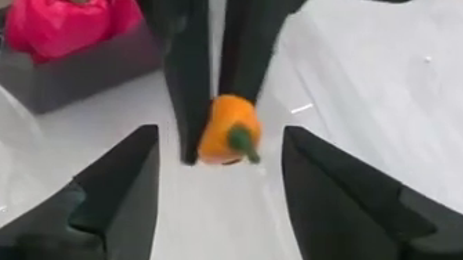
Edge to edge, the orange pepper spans 16 mm.
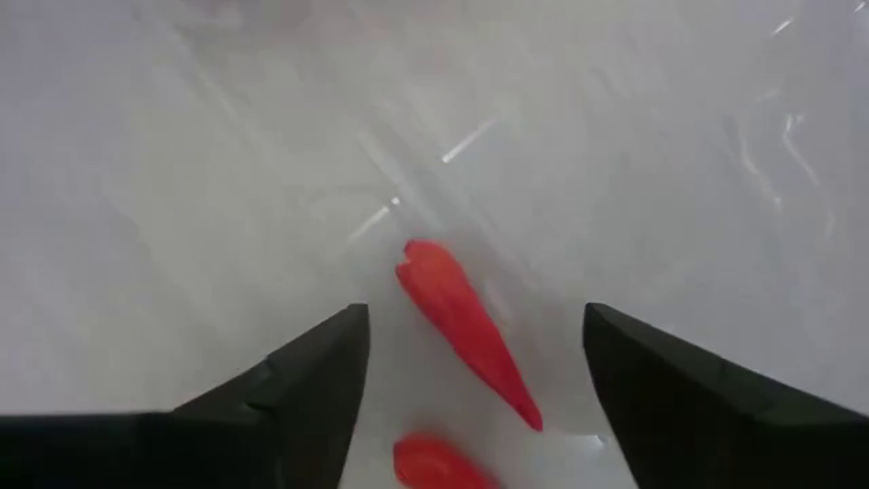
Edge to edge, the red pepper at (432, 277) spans 12 mm.
